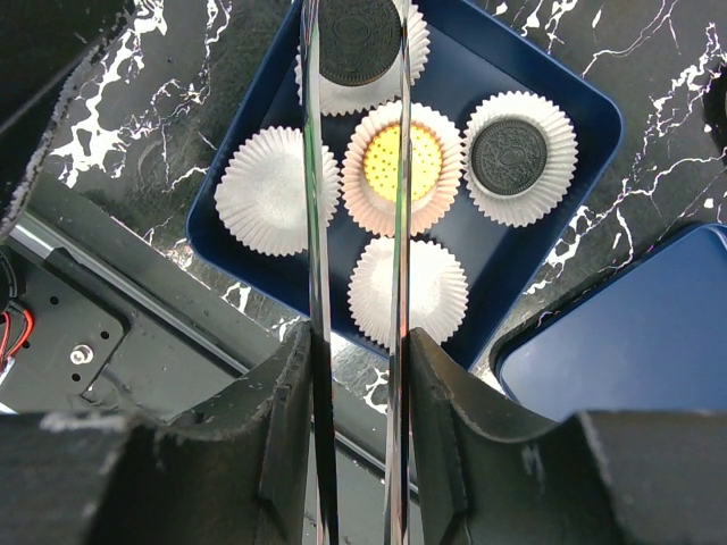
Checking: how far is the dark cookie seen at (x=508, y=156) from the blue lid seen at (x=642, y=345)? Answer in cm. Answer in a sentence.
The Euclidean distance from the dark cookie seen at (x=508, y=156) to the blue lid seen at (x=642, y=345) measures 17.2 centimeters.
Who's closer to the camera, the blue lid seen at (x=642, y=345) or the dark cookie seen at (x=508, y=156)? Answer in a sentence.
Of the blue lid seen at (x=642, y=345) and the dark cookie seen at (x=508, y=156), the one in front from the camera's view is the dark cookie.
I'd like to know the width of the dark cookie seen at (x=508, y=156). Answer in cm. Answer in a sentence.
Width-wise, the dark cookie seen at (x=508, y=156) comes in at 4.7 centimeters.
